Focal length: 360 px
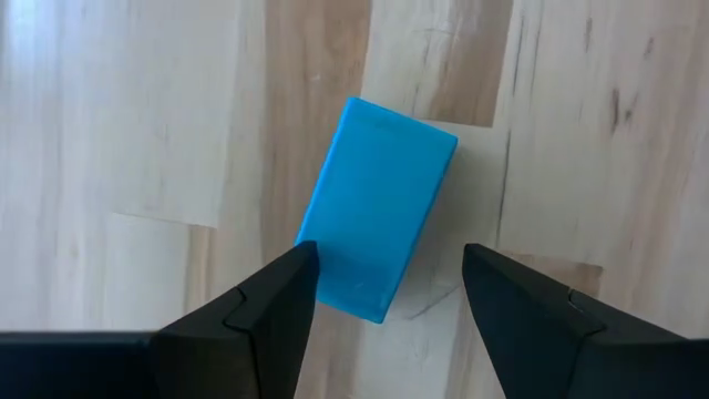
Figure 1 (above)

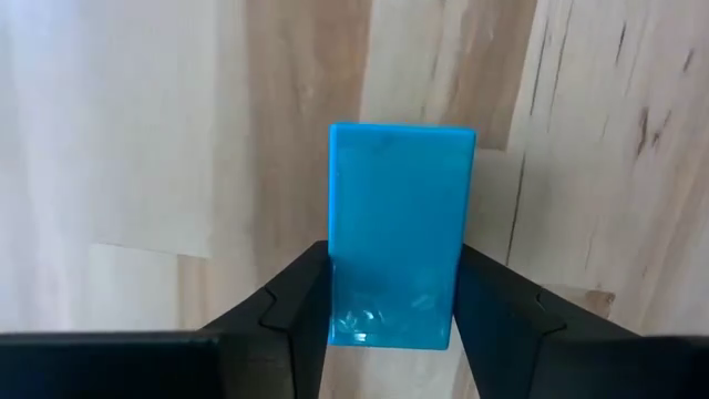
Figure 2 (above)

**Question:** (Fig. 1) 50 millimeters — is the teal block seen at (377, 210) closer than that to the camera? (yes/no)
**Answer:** No

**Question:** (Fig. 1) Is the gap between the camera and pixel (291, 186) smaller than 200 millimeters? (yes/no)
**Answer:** Yes

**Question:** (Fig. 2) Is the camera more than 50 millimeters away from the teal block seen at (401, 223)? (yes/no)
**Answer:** Yes

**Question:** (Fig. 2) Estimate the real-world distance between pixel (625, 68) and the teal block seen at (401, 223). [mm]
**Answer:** Just about 75 millimeters.

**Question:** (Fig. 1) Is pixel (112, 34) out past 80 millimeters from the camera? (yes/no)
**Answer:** Yes

